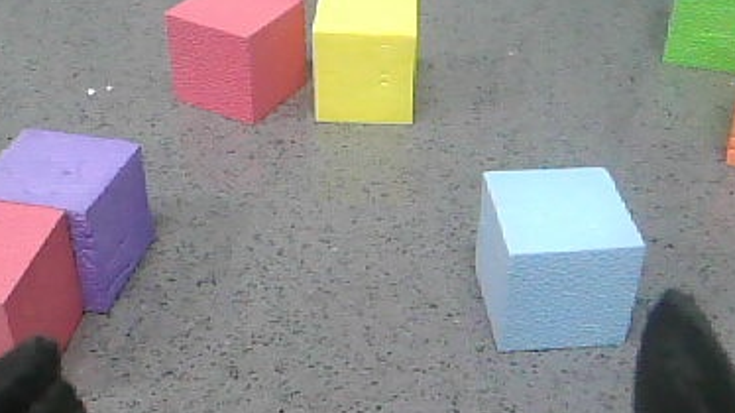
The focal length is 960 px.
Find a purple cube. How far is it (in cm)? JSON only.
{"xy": [91, 176], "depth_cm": 44.0}
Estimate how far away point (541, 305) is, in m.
0.424
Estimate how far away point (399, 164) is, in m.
0.558
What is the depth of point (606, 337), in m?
0.441
